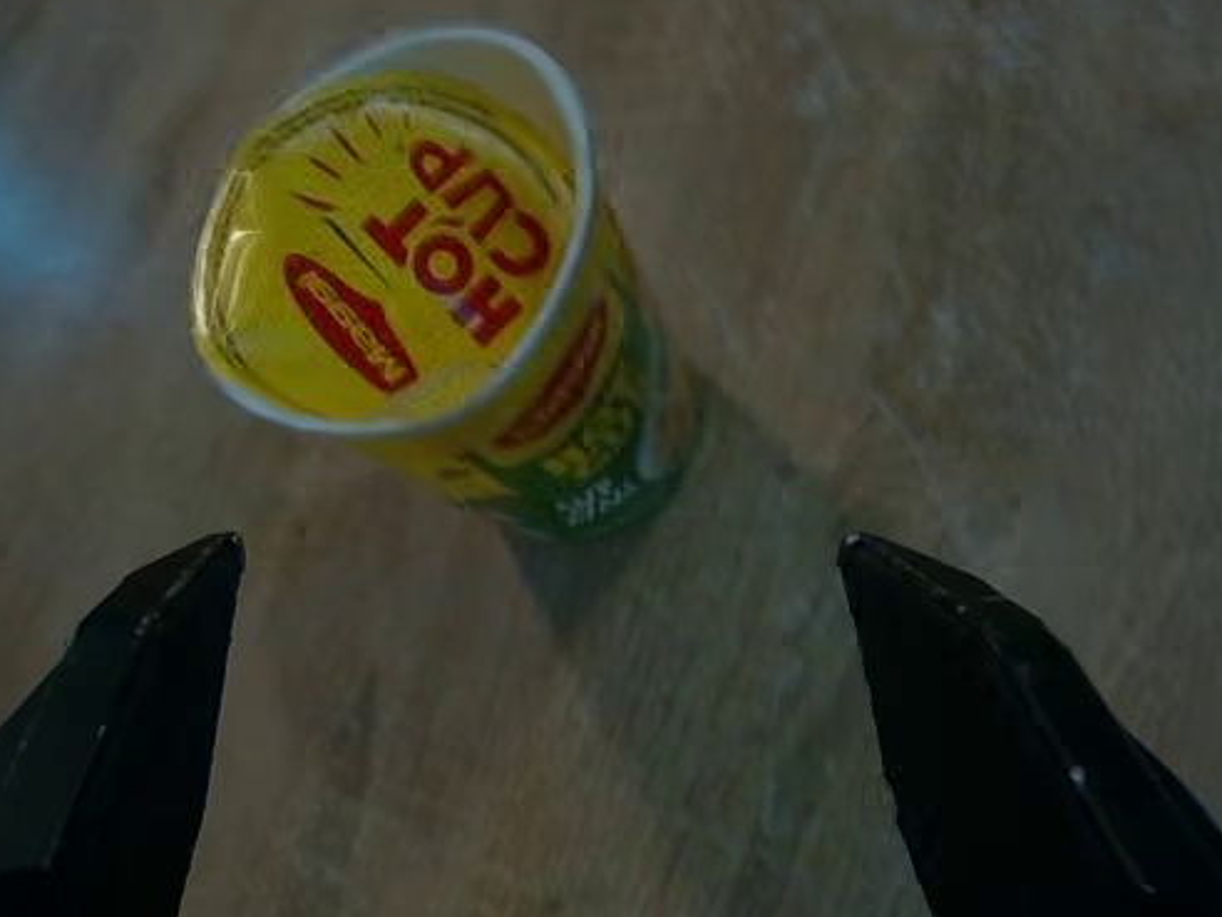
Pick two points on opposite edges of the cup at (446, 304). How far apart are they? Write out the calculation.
Physical span ≈ 7.4 cm
Edge pixels: (223, 389), (625, 236)
Span in the image = √((625 − 223)² + (389 − 236)²) = 430 px
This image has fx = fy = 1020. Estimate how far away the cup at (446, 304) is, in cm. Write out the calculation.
Distance = focal length × physical span ÷ span in the image = 1020 × 7.4 ÷ 430 = 17.6 cm
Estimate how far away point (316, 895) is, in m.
0.248
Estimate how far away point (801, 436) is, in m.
0.234
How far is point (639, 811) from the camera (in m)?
0.220
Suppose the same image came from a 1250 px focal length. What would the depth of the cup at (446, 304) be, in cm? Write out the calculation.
Distance = focal length × physical span ÷ span in the image = 1250 × 7.4 ÷ 430 = 21.5 cm
